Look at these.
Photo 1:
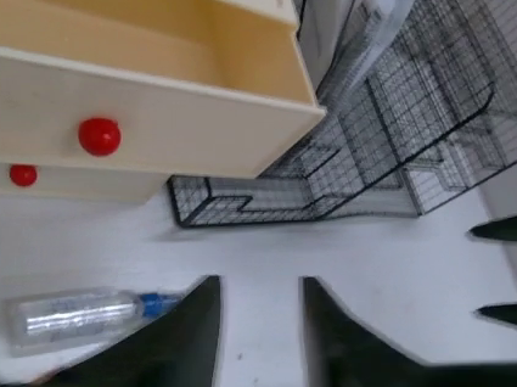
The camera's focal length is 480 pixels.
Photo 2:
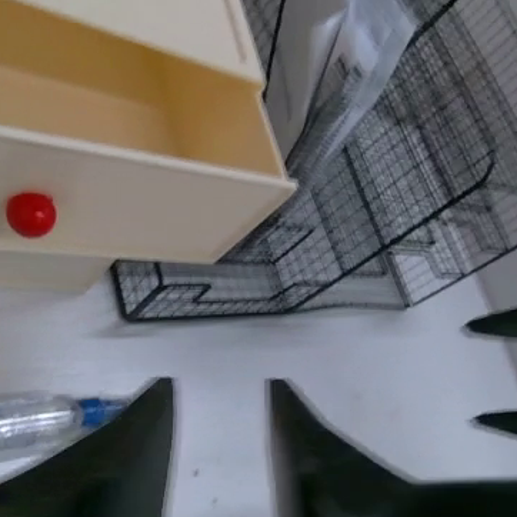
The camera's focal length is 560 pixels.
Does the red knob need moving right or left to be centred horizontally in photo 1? Right.
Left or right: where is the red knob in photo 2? Left.
